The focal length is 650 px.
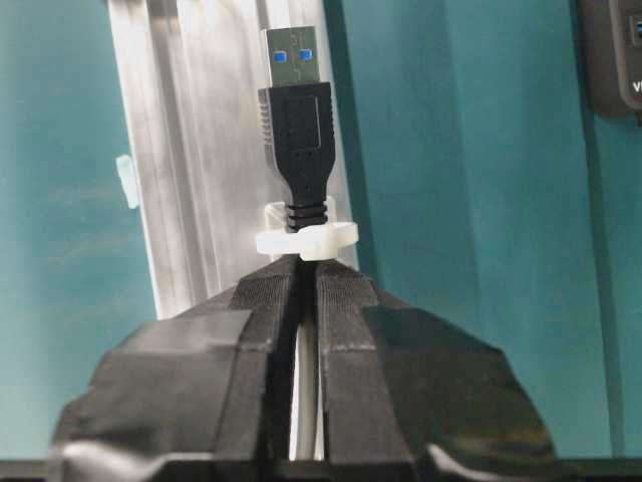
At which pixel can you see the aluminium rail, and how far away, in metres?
(191,151), 0.184 metres

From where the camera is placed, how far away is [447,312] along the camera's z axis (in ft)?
0.72

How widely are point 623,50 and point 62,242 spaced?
18.4cm

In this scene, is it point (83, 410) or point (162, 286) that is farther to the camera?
point (162, 286)

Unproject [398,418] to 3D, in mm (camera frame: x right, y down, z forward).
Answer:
(10, 20, 78)

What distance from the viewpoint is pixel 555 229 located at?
0.22m

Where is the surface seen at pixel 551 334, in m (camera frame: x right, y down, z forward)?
(0.081, 0.029, 0.224)

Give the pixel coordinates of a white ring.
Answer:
[305,239]

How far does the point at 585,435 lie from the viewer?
0.23 m

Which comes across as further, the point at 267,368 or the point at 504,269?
the point at 504,269

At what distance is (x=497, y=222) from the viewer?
0.723 ft

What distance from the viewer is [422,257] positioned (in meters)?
0.22

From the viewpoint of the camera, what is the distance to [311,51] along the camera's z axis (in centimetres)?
13.1

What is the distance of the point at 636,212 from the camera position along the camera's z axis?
22.5 cm

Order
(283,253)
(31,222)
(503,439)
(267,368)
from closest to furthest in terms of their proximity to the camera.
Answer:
(503,439), (267,368), (283,253), (31,222)

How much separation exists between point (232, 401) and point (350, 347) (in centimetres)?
1.9

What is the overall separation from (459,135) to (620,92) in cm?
5.0

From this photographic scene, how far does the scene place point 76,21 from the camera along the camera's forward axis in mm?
205
